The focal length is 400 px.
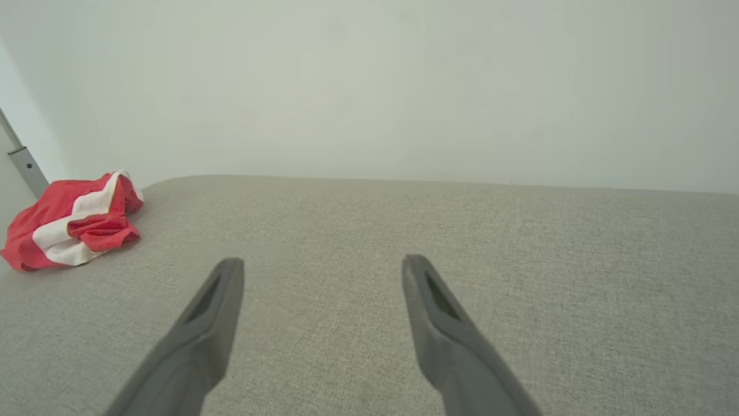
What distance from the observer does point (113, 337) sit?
27.8cm

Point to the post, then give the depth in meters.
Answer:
[27, 171], 0.940 meters

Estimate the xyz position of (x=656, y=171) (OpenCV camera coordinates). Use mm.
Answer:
(339, -42, 496)

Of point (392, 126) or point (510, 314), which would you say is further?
point (392, 126)

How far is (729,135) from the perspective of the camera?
0.454 meters

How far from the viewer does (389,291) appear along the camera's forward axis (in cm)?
27.3

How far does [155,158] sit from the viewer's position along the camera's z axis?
84.9cm

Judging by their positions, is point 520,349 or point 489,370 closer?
point 489,370

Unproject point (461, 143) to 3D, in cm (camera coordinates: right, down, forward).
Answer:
(12.7, -8.7, 57.5)

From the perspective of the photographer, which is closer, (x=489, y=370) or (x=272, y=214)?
(x=489, y=370)

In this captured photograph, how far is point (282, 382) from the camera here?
0.721 feet

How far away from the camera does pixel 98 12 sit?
734 millimetres

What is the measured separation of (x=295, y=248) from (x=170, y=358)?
0.883 feet

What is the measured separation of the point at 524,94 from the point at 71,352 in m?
0.544

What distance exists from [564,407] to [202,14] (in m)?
0.710

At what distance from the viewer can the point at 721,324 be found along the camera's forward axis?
21.4 centimetres

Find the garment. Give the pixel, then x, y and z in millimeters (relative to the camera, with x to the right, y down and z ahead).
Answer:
(70, 222), at (-310, 13, 385)

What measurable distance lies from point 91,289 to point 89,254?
65mm

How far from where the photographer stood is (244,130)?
2.349 feet
